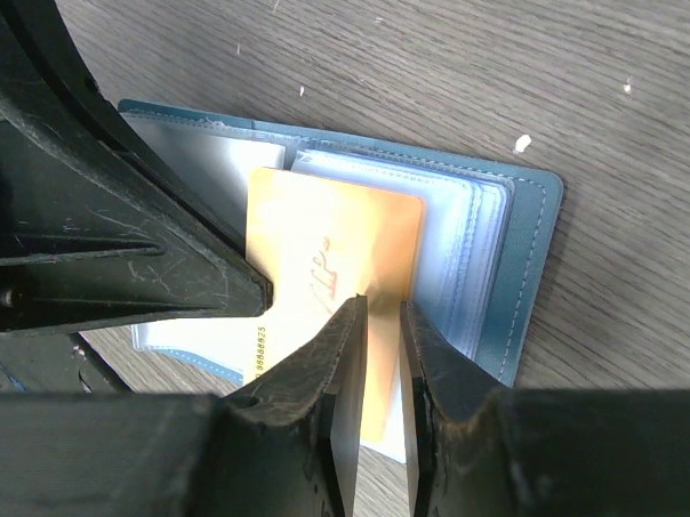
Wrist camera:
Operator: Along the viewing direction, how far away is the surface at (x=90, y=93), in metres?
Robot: 0.153
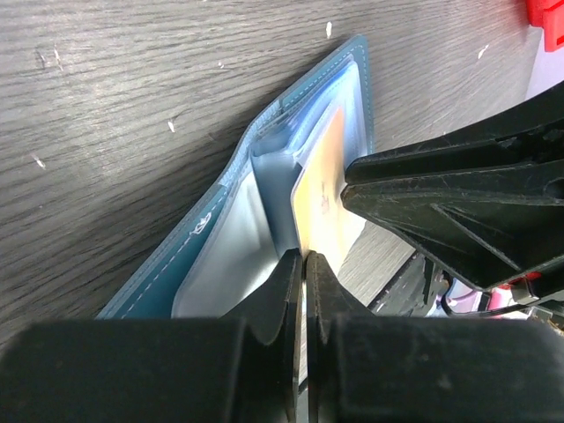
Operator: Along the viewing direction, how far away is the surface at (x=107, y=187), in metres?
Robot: 0.102
